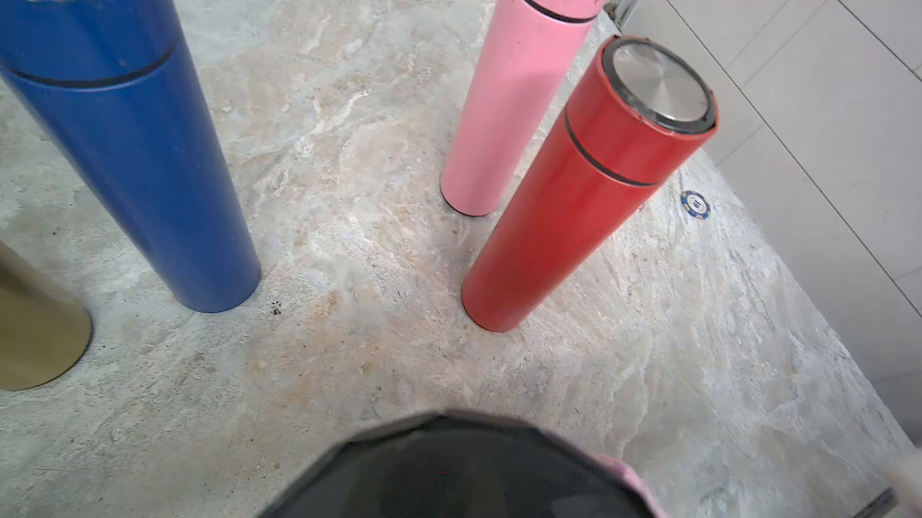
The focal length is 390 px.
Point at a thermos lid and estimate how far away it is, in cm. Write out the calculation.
Position in the image: (655, 81)
Edges: (609, 45), (711, 127)
Span in the image = sqrt((711 - 609)**2 + (127 - 45)**2) = 131 px
Physical span ~ 5.7 cm
Depth = focal length * physical span / span in the image = 390 * 5.7 / 131 = 17.0 cm
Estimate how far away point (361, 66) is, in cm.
45.3
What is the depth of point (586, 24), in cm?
24.7
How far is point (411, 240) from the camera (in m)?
0.369
